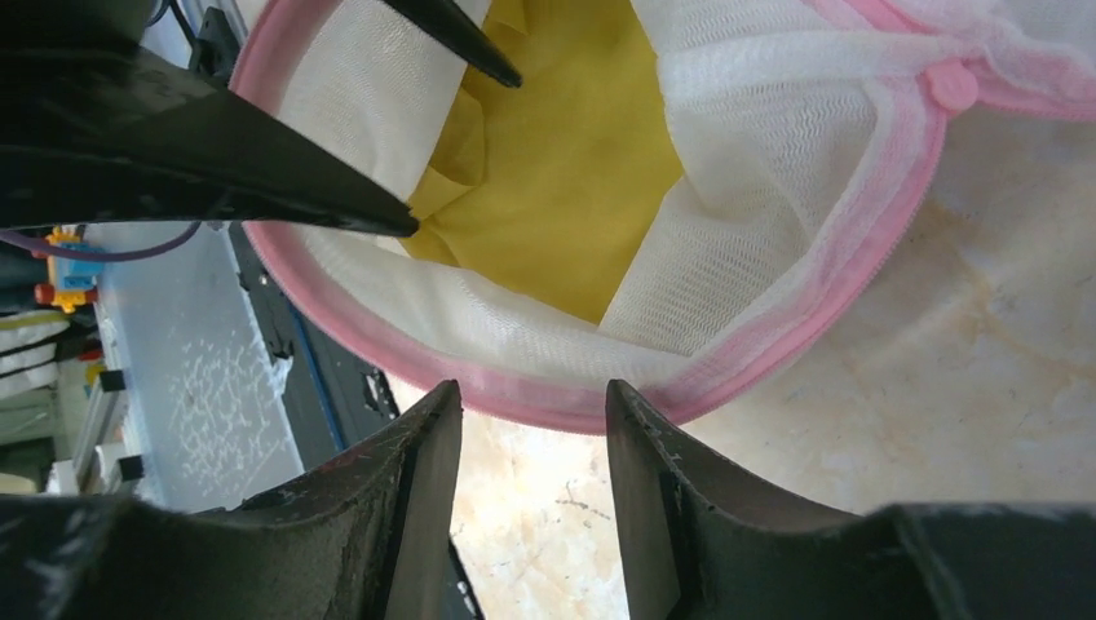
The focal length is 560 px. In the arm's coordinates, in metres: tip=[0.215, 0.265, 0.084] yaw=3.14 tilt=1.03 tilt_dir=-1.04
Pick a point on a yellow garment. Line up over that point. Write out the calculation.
Yellow garment: pixel (549, 177)
Spot straight below the gripper: (554, 386)
Offset right in the picture ≈ -0.032 m
Offset up in the picture ≈ 0.068 m
Picture right, in the arm's axes = (cos(yaw), sin(yaw)) = (cos(3.14), sin(3.14)) = (-1.000, 0.002)
Picture up, in the arm's axes = (-sin(yaw), cos(yaw)) = (-0.002, -1.000)
Move = offset right · picture right + offset up · picture up = -0.032 · (-1.000, 0.002) + 0.068 · (-0.002, -1.000) = (0.032, -0.068) m
Target = tip + move = (0.215, 0.265) + (0.032, -0.068) = (0.247, 0.197) m
Distance to move = √(0.032² + (-0.068)²) = 0.075 m
Lined up before the move (within 0.02 m)? 0.075 ≥ 0.02, so no
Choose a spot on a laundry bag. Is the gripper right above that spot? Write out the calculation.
Laundry bag: pixel (667, 213)
Spot straight below the gripper: (554, 386)
Offset right in the picture ≈ 0.026 m
Offset up in the picture ≈ 0.047 m
Picture right, in the arm's axes = (cos(yaw), sin(yaw)) = (cos(3.14), sin(3.14)) = (-1.000, 0.002)
Picture up, in the arm's axes = (-sin(yaw), cos(yaw)) = (-0.002, -1.000)
Move = offset right · picture right + offset up · picture up = 0.026 · (-1.000, 0.002) + 0.047 · (-0.002, -1.000) = (-0.026, -0.047) m
Target = tip + move = (0.215, 0.265) + (-0.026, -0.047) = (0.189, 0.218) m
Distance to move = √((-0.026)² + (-0.047)²) = 0.054 m
Lined up (within 0.02 m)? 0.054 ≥ 0.02, so no
